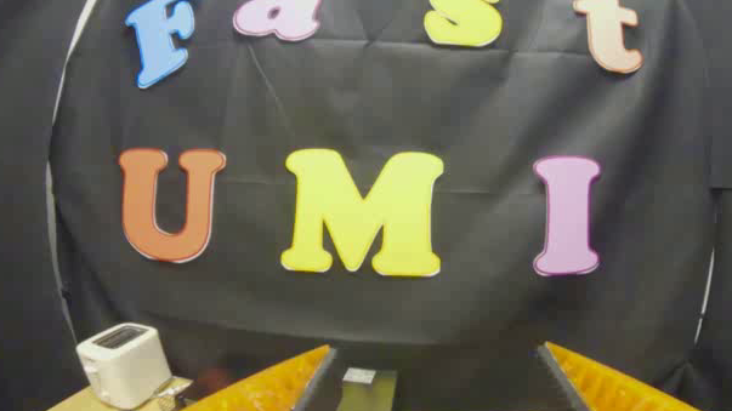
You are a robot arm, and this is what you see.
The 3D distance between the spot at pixel (x=529, y=221) and the spot at pixel (x=709, y=140) comes to 56 centimetres.
The spot at pixel (x=531, y=303) and the spot at pixel (x=675, y=228) are 41 centimetres apart.
The distance of the spot at pixel (x=493, y=104) from the spot at pixel (x=230, y=84) is about 63 centimetres.
The spot at pixel (x=230, y=84) appears at a camera distance of 88 centimetres.
Measured from the camera, the spot at pixel (x=493, y=104) is 80 centimetres away.
